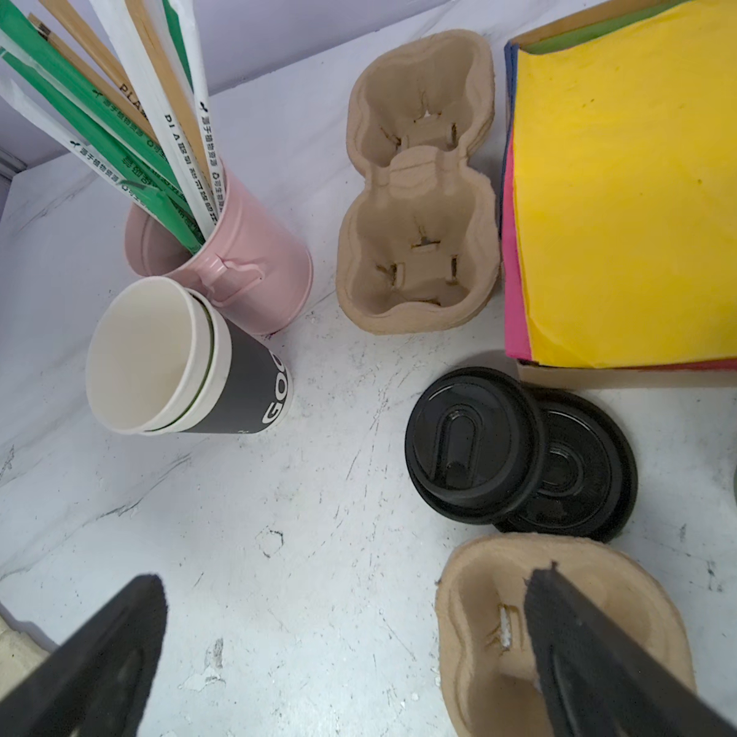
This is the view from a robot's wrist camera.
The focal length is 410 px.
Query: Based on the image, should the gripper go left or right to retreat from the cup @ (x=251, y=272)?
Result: Right.
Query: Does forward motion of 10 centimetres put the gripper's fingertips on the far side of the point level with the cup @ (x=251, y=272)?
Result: No.
